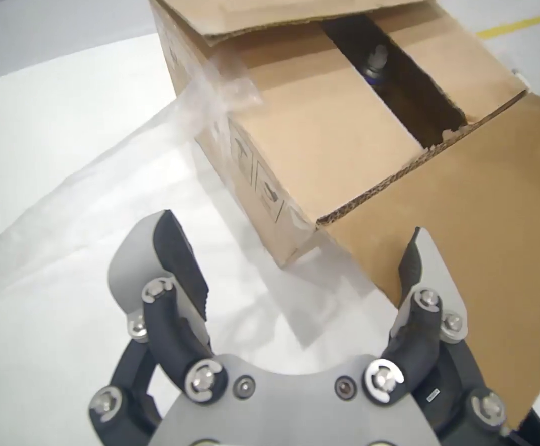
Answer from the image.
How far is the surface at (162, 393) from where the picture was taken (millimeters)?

236 millimeters

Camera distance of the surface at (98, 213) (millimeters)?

286 millimeters

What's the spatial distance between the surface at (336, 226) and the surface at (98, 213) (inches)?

11.0 inches

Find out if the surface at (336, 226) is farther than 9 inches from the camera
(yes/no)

no

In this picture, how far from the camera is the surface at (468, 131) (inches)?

6.8 inches

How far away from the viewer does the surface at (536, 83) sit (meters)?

1.490 meters

